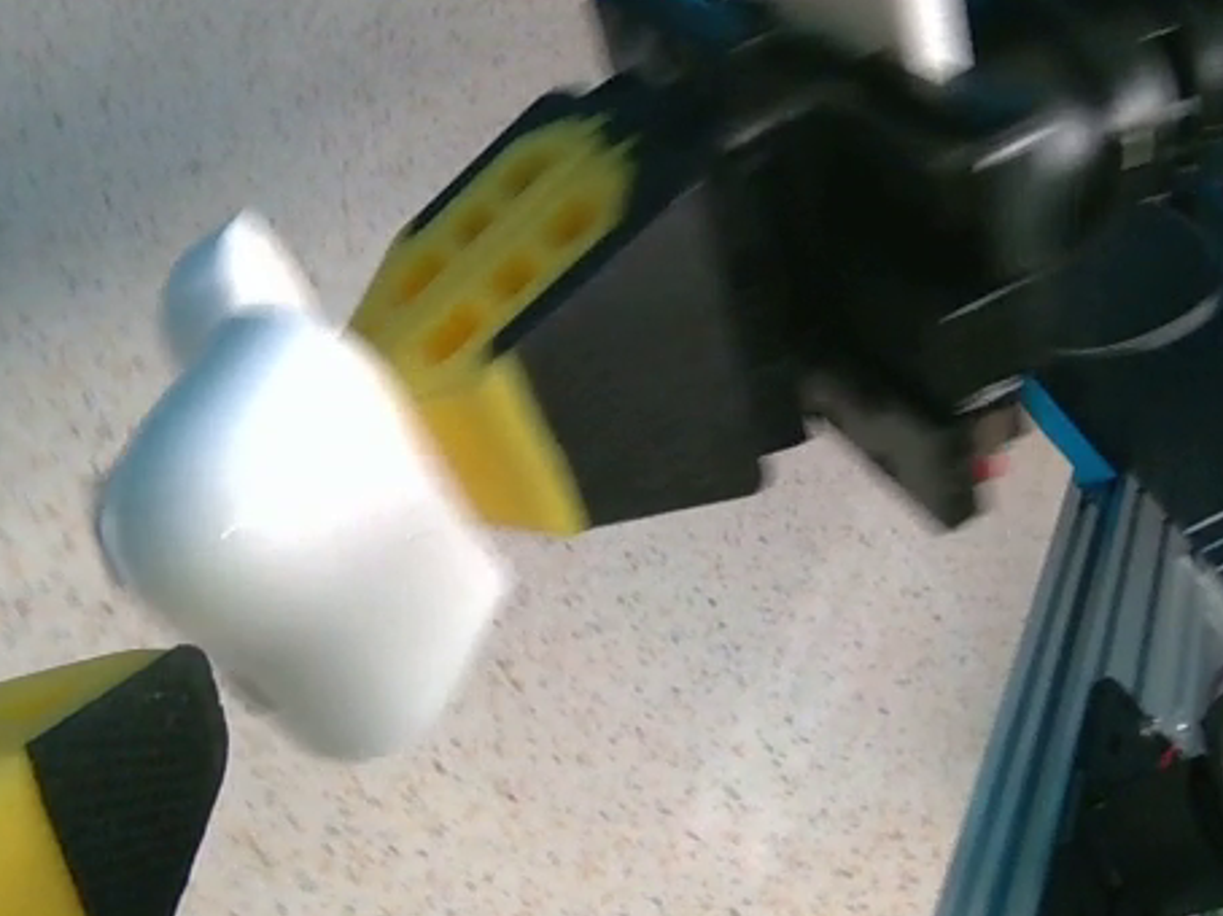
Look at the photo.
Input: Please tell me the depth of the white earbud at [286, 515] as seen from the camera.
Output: 10.9 cm
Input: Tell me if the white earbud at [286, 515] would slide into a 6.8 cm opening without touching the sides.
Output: yes
